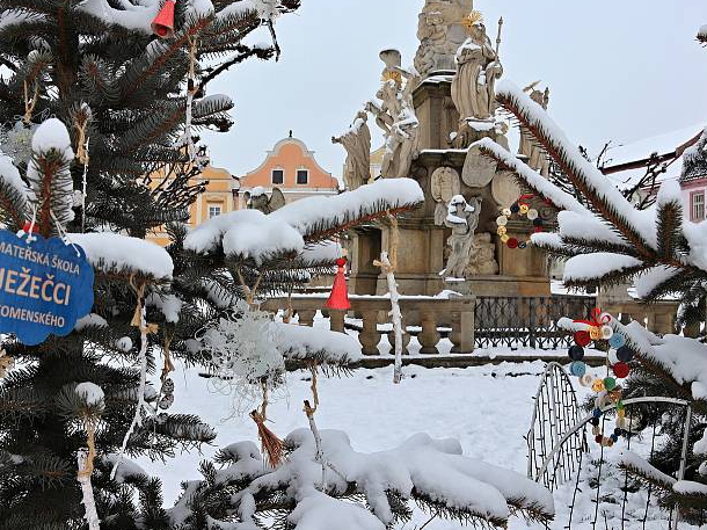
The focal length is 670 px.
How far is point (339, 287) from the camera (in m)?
2.05
